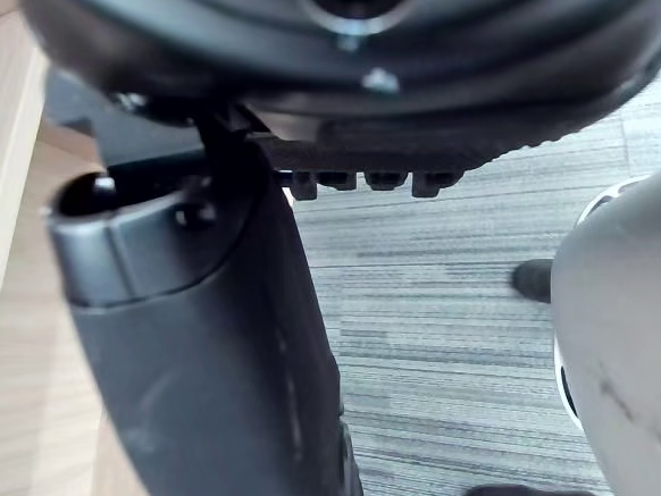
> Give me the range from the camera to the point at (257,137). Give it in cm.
About 6.2 cm
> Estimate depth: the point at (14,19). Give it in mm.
About 326 mm
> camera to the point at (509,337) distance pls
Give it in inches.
About 20.9 in
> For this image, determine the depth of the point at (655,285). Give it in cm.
About 9.6 cm
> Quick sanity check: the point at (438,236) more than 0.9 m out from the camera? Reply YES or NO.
NO
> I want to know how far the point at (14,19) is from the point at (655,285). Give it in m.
About 0.521 m
